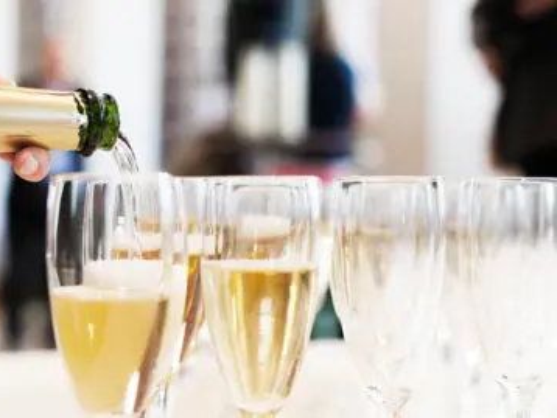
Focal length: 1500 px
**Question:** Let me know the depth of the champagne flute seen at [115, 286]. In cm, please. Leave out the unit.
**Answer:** 65.2

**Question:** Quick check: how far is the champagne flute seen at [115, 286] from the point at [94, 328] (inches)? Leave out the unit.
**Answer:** 0.8

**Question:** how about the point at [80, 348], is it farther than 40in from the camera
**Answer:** no

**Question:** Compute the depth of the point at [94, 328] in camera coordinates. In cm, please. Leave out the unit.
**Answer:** 64.9

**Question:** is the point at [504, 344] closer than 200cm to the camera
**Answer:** yes

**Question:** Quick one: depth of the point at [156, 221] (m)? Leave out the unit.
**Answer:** 0.656

